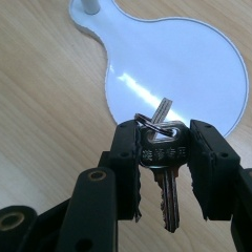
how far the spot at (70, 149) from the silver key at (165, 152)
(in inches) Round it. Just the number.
8
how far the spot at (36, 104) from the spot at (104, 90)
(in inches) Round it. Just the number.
3
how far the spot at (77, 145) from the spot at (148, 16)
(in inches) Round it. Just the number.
7
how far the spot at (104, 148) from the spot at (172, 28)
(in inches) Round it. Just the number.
7
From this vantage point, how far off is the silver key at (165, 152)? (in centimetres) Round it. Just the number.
11
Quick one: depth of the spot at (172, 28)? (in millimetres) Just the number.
277
